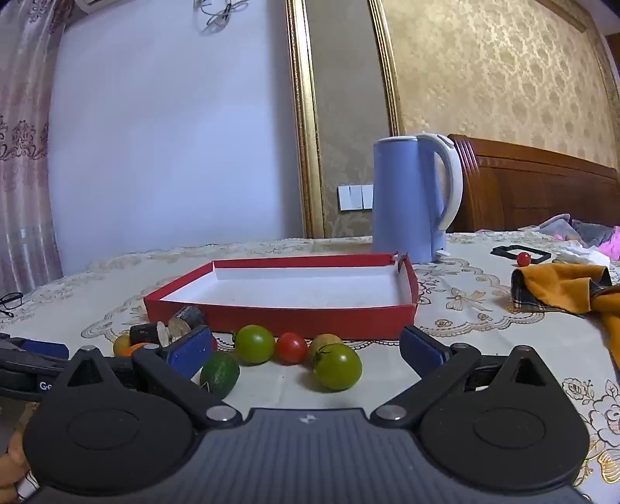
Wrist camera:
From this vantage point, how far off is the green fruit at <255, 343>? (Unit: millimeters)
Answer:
It's about 233 millimeters away.
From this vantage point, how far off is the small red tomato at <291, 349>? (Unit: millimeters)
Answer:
It's about 234 millimeters away.
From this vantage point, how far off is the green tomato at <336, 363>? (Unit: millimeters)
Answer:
It's about 192 millimeters away.
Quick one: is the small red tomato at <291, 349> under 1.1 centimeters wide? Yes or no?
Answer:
No.
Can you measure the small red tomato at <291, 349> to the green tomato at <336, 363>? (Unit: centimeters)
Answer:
5.4 centimeters
